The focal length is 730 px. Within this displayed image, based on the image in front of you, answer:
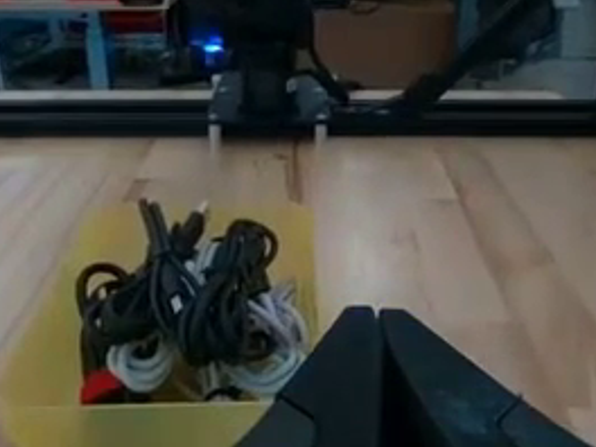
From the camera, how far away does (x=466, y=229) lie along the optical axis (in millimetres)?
569

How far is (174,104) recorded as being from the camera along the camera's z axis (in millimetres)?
812

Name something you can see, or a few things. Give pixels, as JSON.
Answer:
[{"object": "red tie", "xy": [109, 384]}]

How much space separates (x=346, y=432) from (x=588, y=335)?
0.408 meters

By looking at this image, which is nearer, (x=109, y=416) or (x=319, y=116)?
(x=109, y=416)

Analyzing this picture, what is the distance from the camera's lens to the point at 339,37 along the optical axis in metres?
2.318

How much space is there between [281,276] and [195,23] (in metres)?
0.223

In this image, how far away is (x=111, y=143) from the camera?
0.757 meters

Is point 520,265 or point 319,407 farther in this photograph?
point 520,265

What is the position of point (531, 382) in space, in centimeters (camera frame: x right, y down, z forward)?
(12.8, 8.7, 39.5)

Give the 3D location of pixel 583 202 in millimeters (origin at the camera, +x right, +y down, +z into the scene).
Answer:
(247, -19, 624)

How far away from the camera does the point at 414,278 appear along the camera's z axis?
496 millimetres

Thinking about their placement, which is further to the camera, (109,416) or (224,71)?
(224,71)

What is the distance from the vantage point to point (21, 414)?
277mm

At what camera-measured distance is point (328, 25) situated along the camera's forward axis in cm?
229.5

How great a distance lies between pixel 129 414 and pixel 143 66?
3.994m

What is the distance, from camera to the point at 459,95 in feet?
2.797

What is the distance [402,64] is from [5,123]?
71.72 inches
